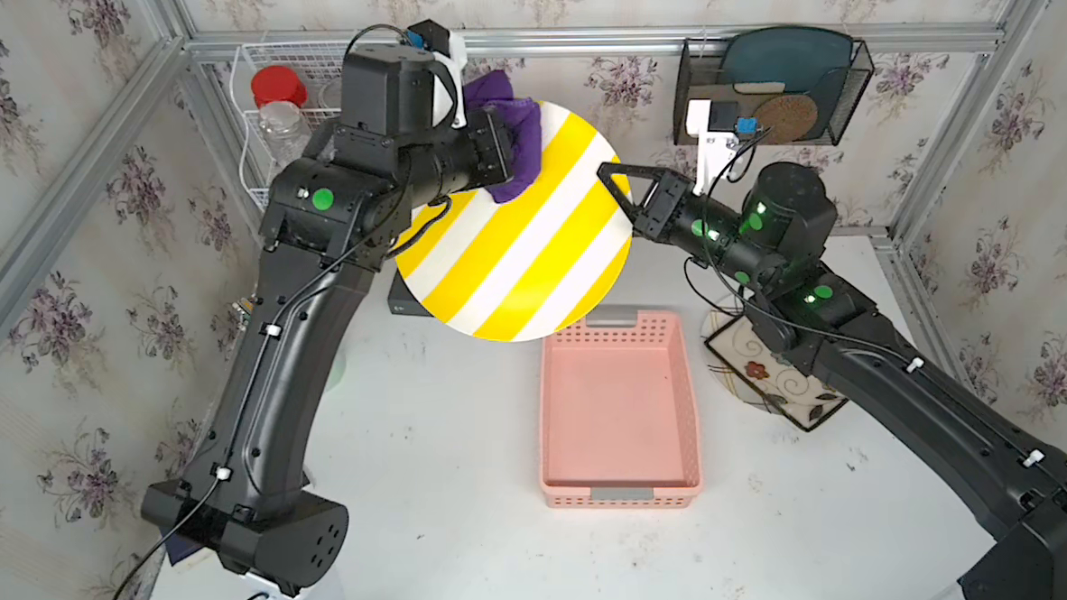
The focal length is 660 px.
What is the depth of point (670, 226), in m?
0.625
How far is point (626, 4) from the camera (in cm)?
96.0
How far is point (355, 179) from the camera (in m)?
0.449
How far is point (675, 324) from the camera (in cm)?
99.7
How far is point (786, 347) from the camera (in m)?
0.560
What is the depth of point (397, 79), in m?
0.463
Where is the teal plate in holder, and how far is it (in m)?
(802, 62), 0.939 m
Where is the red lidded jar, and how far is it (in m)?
(268, 84), 0.928 m
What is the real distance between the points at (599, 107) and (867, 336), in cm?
68.5
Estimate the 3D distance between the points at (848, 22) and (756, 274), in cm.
59.1
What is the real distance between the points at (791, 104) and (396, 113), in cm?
68.3
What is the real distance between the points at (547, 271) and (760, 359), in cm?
50.0
